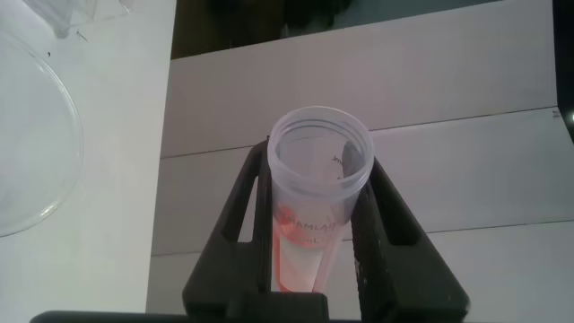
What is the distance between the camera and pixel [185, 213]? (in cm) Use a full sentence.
The camera sees pixel [185, 213] at a depth of 112.5 centimetres.

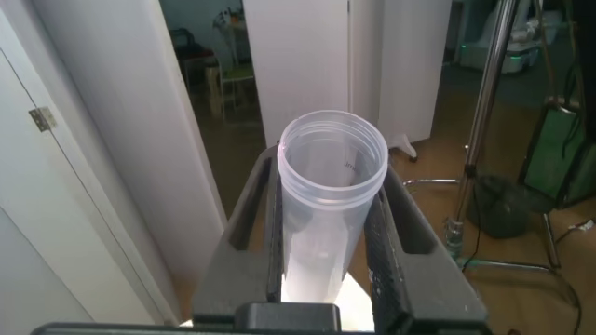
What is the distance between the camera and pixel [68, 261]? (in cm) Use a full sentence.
The camera sees pixel [68, 261] at a depth of 75.1 centimetres.

